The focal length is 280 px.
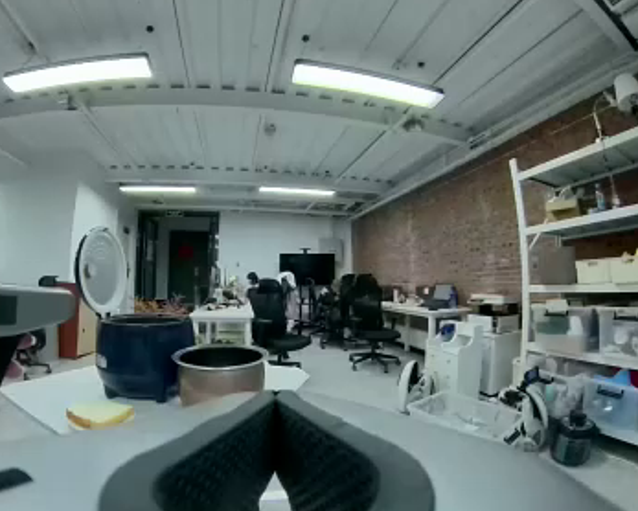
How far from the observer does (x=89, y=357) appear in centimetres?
271.5

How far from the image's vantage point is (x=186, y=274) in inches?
194.01

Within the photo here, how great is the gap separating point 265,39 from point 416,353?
13.640ft

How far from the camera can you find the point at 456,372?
6.912 ft

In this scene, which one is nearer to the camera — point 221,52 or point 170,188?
point 221,52

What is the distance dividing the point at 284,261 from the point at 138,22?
170.79 inches

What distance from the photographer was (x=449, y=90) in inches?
94.89

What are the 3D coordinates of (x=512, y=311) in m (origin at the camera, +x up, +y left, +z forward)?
(-0.538, -1.897, 2.453)

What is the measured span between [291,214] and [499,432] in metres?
4.716

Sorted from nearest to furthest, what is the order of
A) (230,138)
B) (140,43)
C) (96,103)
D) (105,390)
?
(105,390) < (140,43) < (96,103) < (230,138)

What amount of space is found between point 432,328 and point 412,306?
2.518ft

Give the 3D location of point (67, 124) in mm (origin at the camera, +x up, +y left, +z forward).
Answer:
(1552, 2851, 2238)

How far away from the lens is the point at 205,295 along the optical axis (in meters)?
2.867

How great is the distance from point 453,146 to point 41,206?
556.1 cm

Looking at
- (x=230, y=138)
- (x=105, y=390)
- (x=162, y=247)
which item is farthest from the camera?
(x=162, y=247)

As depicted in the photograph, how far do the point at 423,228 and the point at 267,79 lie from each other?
2946 millimetres

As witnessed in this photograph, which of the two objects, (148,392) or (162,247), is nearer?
(148,392)

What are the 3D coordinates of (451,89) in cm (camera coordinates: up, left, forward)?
(160.9, -132.8, 238.9)

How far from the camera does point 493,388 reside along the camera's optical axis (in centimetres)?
219.7

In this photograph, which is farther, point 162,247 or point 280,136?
point 162,247

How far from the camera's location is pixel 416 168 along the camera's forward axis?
428.0cm

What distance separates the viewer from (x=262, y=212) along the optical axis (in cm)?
519.2

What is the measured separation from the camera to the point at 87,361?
8.509 feet
